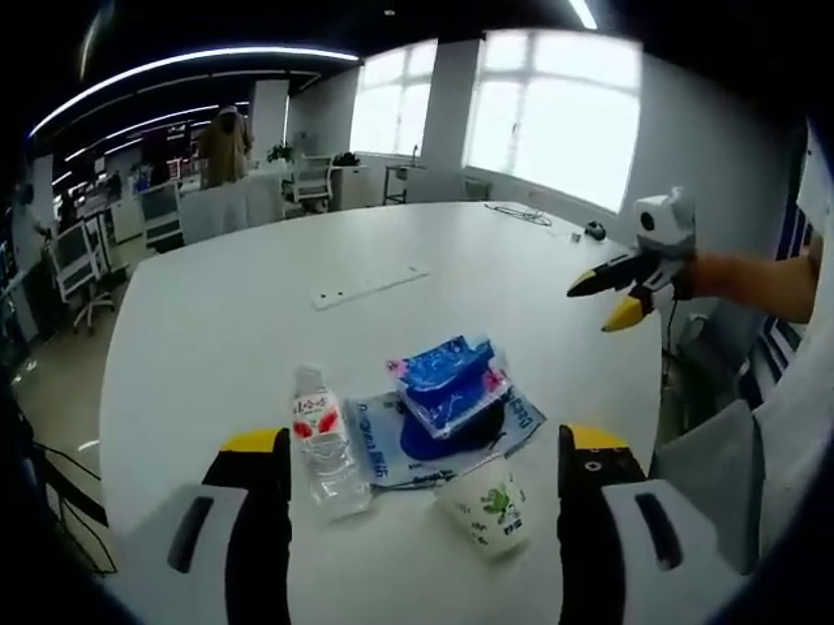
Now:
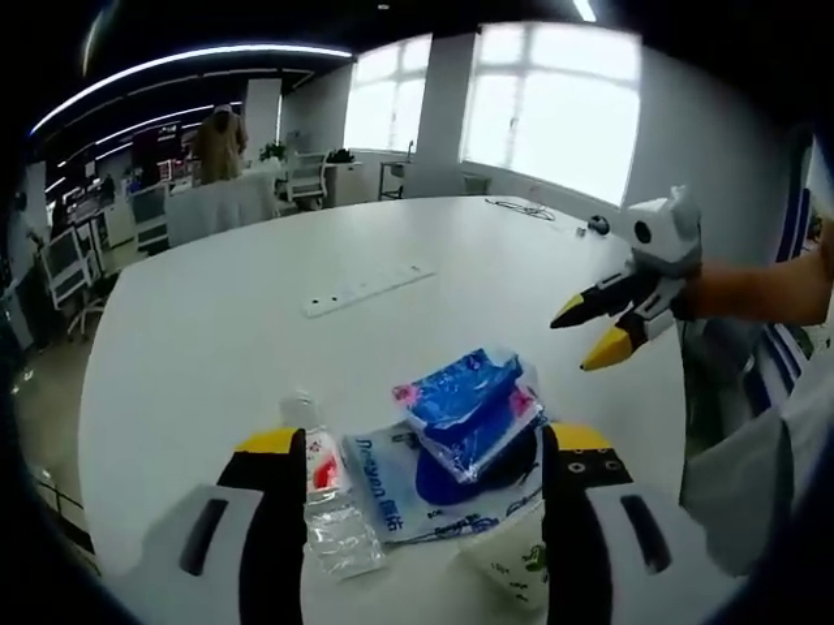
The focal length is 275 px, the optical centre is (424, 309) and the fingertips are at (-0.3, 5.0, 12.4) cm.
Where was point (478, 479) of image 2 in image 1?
[451, 437]
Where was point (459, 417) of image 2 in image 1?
[436, 384]
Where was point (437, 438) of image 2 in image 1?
[417, 399]
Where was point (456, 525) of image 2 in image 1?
[432, 477]
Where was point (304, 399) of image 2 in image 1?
[314, 370]
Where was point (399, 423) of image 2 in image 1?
[390, 392]
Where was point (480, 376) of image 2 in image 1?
[458, 357]
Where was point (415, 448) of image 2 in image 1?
[402, 413]
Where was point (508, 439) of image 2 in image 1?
[480, 408]
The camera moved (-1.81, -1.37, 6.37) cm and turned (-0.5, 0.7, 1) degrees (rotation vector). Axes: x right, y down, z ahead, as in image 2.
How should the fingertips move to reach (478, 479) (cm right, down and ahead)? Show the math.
Match in image 1: (451, 437)
Lens distortion: too large to triangulate
Depth ≈ 19.4 cm
Right of the camera ≈ 4.5 cm
Down from the camera ≈ 14.2 cm
Offset = (right, down, depth) - fingertips = (4.5, 14.2, 19.4) - (-0.3, 5.0, 12.4) = (4.8, 9.2, 7.0) cm
Between the fingers? no
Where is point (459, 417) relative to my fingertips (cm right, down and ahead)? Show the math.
Match in image 1: (436, 384)
Lens distortion: too large to triangulate
Depth ≈ 21.2 cm
Right of the camera ≈ 2.8 cm
Down from the camera ≈ 8.8 cm
Offset = (right, down, depth) - fingertips = (2.8, 8.8, 21.2) - (-0.3, 5.0, 12.4) = (3.1, 3.8, 8.8) cm
Between the fingers? no
